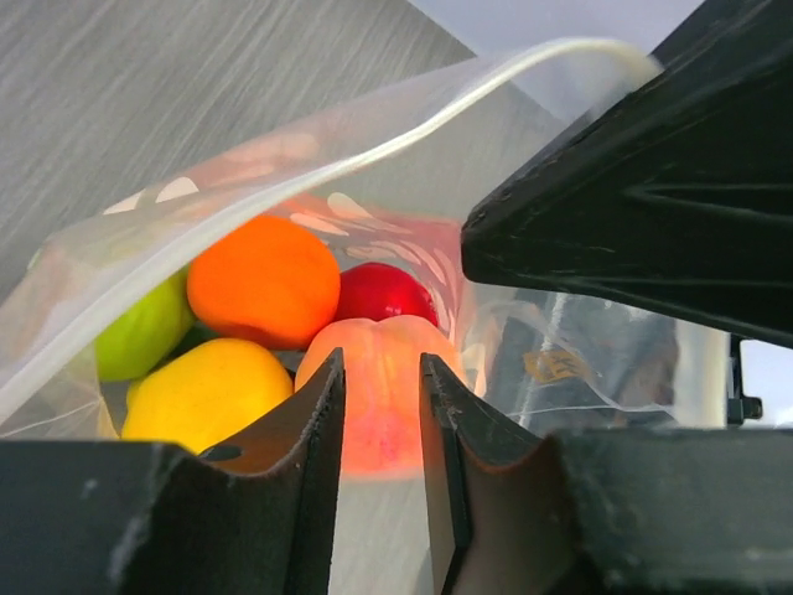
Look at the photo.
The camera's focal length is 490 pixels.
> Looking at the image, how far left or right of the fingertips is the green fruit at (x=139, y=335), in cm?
left 12.4 cm
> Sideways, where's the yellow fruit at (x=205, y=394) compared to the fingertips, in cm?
left 8.2 cm
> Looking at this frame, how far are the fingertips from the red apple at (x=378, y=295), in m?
0.114 m
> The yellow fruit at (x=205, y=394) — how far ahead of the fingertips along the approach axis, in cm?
2.4 cm
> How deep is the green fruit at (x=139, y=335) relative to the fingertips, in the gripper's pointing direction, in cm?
5.9 cm
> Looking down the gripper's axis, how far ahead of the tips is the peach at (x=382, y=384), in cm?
2.2 cm
